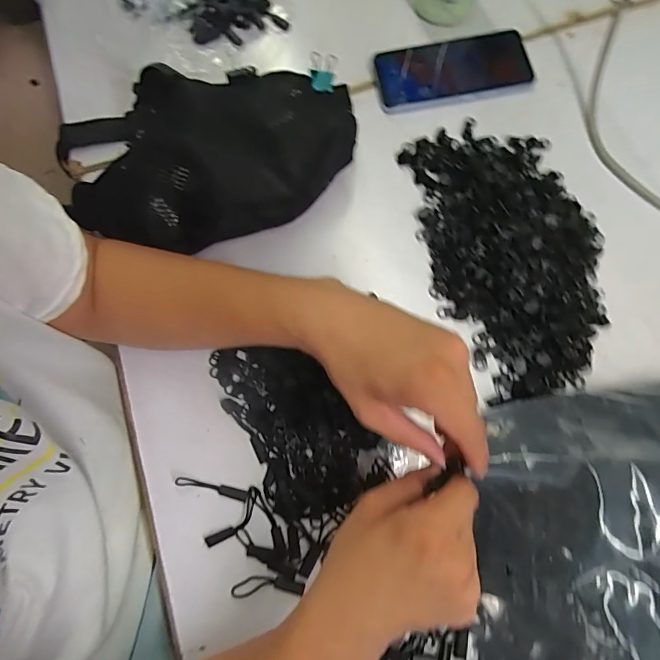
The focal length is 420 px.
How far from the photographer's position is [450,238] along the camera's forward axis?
0.397 m

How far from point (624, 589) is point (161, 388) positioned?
1.200 feet

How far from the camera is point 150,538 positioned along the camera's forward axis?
41.1cm

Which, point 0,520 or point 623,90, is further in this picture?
point 623,90

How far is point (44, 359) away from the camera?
0.317 m

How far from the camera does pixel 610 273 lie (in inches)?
15.51

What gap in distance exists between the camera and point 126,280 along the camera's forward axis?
318 millimetres

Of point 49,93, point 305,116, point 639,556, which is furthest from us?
point 49,93

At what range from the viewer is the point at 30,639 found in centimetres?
32.3

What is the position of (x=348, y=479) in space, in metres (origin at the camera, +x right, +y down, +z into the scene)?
(0.015, 0.124, 0.352)

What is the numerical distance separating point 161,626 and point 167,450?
0.571 feet

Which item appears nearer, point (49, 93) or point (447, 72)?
point (447, 72)

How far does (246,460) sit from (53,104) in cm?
170.2

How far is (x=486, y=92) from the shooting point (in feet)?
1.447

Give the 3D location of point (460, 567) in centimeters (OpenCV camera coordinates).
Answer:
(6.7, 12.2, 21.8)

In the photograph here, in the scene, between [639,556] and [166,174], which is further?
[166,174]

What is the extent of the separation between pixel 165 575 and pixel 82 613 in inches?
3.11

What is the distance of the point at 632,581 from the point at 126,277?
0.391 meters

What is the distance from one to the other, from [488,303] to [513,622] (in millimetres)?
252

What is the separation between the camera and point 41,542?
31.4 centimetres

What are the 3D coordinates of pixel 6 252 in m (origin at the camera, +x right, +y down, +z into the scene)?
(-0.185, -0.044, 0.243)

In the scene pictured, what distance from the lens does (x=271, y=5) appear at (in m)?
0.482

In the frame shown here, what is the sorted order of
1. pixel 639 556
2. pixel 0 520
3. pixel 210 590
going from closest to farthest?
pixel 639 556, pixel 0 520, pixel 210 590
